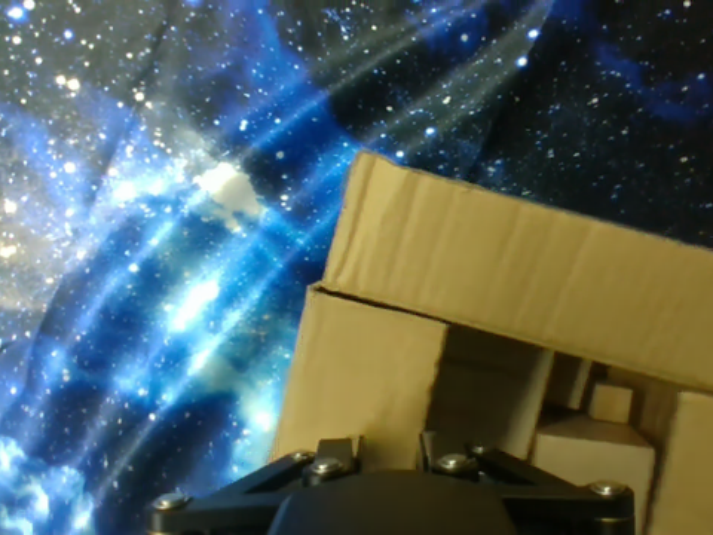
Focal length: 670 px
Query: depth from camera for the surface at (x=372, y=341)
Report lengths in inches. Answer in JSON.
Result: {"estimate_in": 11}
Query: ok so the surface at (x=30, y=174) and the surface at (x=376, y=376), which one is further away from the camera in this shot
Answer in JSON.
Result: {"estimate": "surface at (x=30, y=174)"}
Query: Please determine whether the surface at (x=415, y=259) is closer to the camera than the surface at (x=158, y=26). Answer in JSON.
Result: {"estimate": true}
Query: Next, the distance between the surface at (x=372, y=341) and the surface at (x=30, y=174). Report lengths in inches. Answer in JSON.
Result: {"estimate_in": 10}
